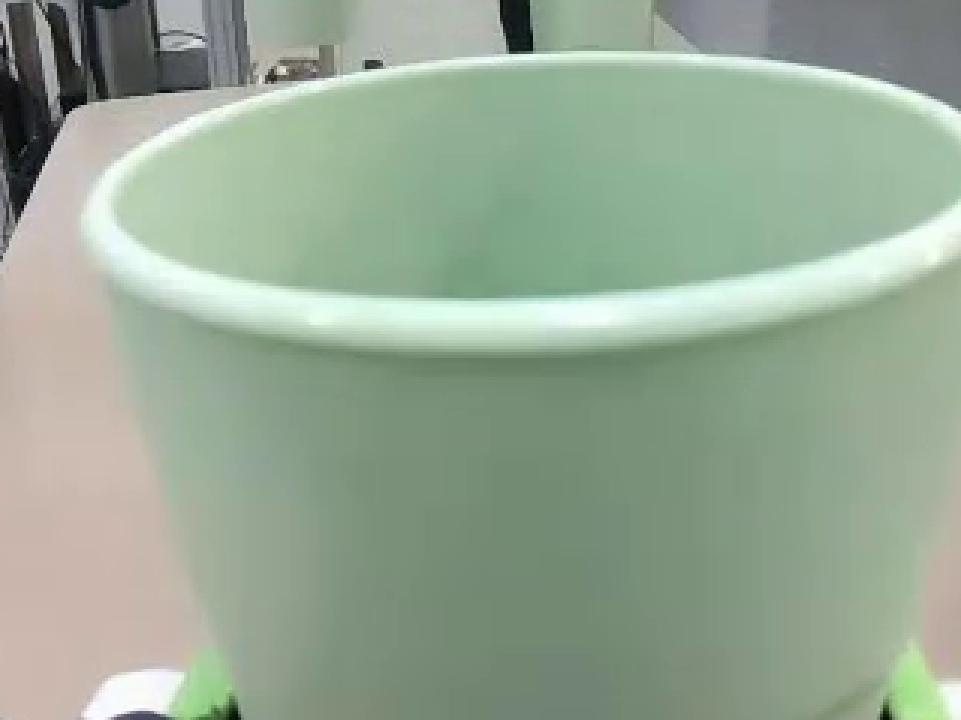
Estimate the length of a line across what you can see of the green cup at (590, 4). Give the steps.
Physical size ≈ 8.4 cm
Edges: (531, 4), (652, 4)
Size in the image = 652 − 531 = 121 px
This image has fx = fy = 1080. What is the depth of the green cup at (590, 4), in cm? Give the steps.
Distance = focal length × physical size ÷ size in the image = 1080 × 8.4 ÷ 121 = 75.0 cm
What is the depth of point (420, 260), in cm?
12.5
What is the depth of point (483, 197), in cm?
12.6
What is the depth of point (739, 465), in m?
0.064
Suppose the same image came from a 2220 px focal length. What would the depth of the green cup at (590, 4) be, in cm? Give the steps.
Distance = focal length × physical size ÷ size in the image = 2220 × 8.4 ÷ 121 = 154.1 cm
